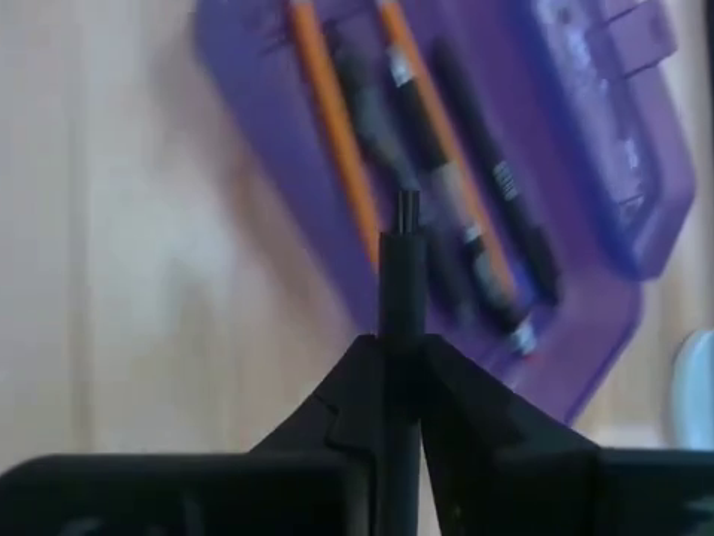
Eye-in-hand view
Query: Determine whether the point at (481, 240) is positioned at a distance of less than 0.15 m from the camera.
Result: Nope.
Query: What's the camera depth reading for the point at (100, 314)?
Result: 0.144 m.
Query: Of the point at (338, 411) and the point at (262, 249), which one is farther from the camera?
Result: The point at (262, 249).
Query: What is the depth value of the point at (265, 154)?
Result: 0.168 m.
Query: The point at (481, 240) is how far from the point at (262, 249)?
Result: 0.101 m.
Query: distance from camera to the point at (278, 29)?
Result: 0.181 m.
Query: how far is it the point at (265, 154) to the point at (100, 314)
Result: 0.075 m.
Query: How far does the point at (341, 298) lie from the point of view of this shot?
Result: 0.187 m.
